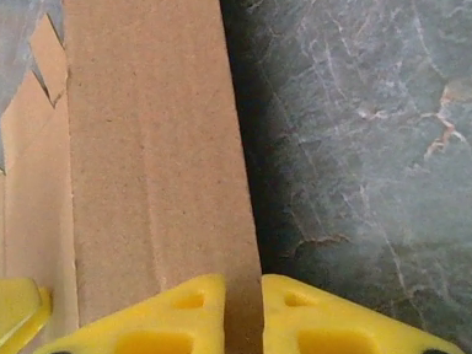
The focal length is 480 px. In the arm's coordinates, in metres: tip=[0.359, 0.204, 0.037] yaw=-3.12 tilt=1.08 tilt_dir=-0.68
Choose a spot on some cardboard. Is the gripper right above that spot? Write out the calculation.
Cardboard: pixel (125, 204)
Spot straight below the gripper: (319, 286)
Error right in the image ≈ -0.024 m
Error up in the image ≈ 0.018 m
Image right, in the arm's axes = (cos(yaw), sin(yaw)) = (cos(-3.12), sin(-3.12)) = (-1.000, -0.022)
Image up, in the arm's axes = (-sin(yaw), cos(yaw)) = (0.022, -1.000)
Move = error right × image right + error up × image up = -0.024 × (-1.000, -0.022) + 0.018 × (0.022, -1.000) = (0.024, -0.017) m
New position = tip + move = (0.359, 0.204) + (0.024, -0.017) = (0.383, 0.187) m
Length of the move = √(0.024² + (-0.017)²) = 0.029 m
Lined up (within 0.02 m)? 0.029 ≥ 0.02, so no
